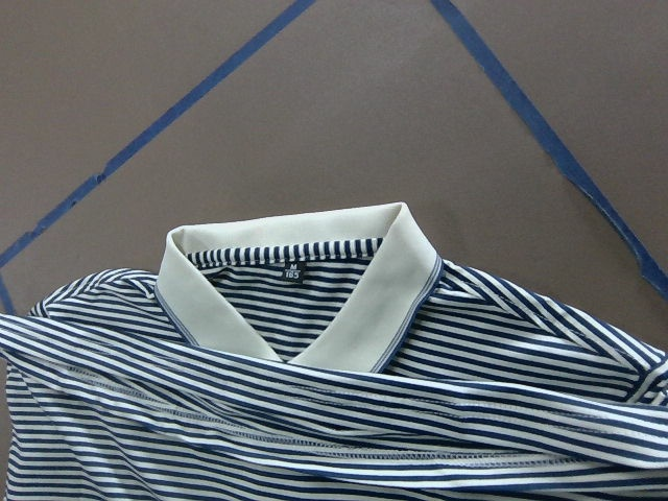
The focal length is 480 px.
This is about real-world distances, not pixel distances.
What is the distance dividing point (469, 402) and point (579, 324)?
0.07m

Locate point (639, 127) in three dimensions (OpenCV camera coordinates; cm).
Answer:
(16.2, -6.5, 25.6)

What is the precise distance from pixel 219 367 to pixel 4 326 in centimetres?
17.7

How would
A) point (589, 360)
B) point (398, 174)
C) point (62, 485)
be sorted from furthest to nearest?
point (62, 485) → point (398, 174) → point (589, 360)

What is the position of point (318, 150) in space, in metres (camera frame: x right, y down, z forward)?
(-0.011, -0.063, 0.312)

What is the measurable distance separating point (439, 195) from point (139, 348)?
8.58 inches

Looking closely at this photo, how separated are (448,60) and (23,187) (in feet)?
1.11

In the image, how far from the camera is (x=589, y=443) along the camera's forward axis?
22.5 centimetres

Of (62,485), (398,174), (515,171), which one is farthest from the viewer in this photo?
(62,485)

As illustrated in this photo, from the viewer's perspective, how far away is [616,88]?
26.1 cm

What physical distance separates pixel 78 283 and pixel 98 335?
0.157 feet

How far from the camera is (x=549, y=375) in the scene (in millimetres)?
252

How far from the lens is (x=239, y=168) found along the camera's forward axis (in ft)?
1.08

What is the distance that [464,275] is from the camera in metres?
0.27

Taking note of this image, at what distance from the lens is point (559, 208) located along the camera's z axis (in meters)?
0.27

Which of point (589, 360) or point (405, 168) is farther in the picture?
point (405, 168)

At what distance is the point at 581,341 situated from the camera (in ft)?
0.81

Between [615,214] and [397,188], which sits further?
[397,188]

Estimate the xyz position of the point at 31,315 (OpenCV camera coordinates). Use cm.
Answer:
(-22.9, 5.0, 36.3)

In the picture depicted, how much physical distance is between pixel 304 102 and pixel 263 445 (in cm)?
21.6

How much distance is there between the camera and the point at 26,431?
34.6 centimetres

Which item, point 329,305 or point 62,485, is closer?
point 329,305

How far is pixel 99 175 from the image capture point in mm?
365
